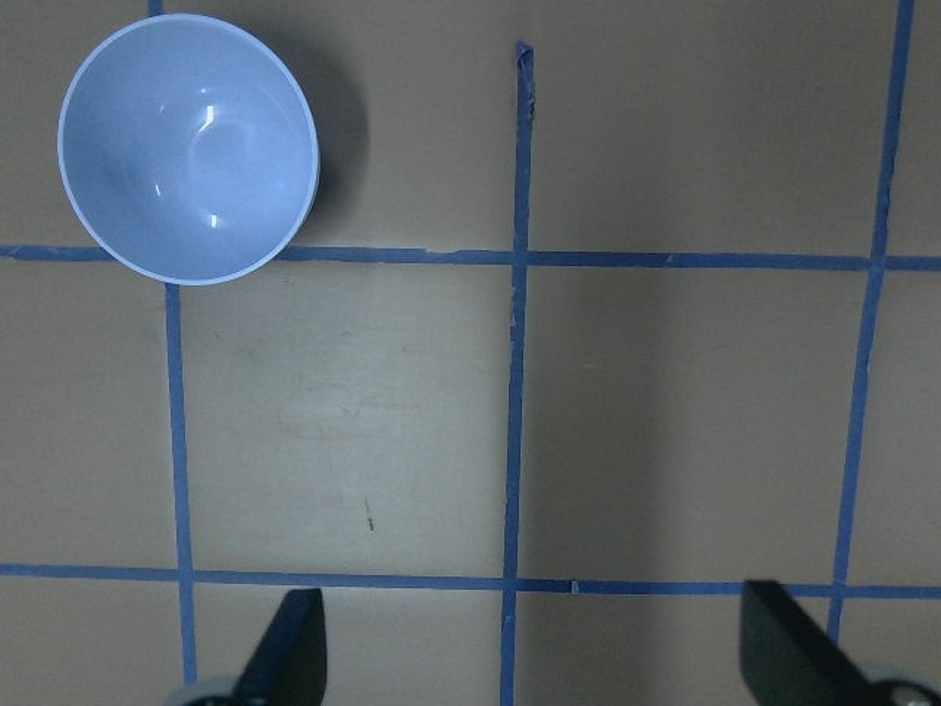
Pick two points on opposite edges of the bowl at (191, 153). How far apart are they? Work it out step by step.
Real size ≈ 15.0 cm
Opposite edges: (73, 206), (302, 92)
Size in pixels = √((302 - 73)² + (206 - 92)²) = 256 px
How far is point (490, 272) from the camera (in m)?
0.469
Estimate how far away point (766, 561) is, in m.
0.498
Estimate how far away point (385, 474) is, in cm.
49.4
